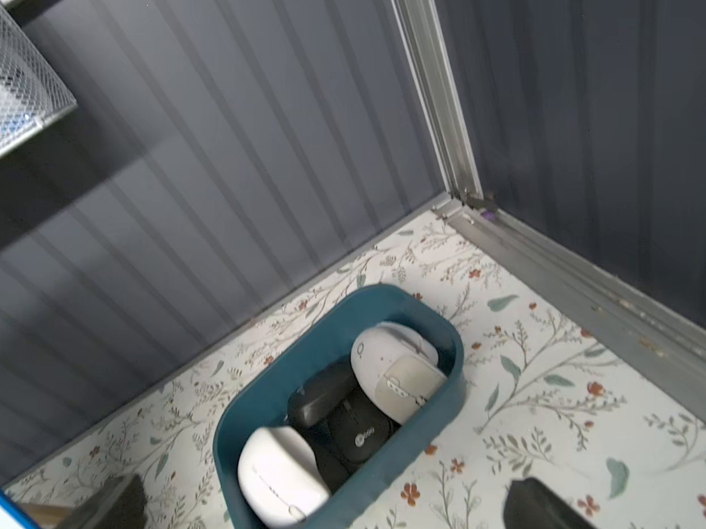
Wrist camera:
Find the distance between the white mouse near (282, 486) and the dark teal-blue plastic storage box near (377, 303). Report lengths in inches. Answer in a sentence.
The direct distance between the white mouse near (282, 486) and the dark teal-blue plastic storage box near (377, 303) works out to 7.9 inches.
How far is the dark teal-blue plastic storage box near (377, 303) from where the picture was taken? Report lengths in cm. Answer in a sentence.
In camera coordinates, the dark teal-blue plastic storage box near (377, 303) has a depth of 43.7 centimetres.
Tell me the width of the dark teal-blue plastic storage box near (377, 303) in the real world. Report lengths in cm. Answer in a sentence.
The dark teal-blue plastic storage box near (377, 303) has a width of 17.4 centimetres.
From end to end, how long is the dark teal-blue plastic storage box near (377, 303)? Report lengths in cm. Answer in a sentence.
The maximum extent of the dark teal-blue plastic storage box near (377, 303) is roughly 24.7 centimetres.
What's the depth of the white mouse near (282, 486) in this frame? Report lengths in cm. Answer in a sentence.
Along the camera's viewing axis, the white mouse near (282, 486) is 32.7 centimetres out.
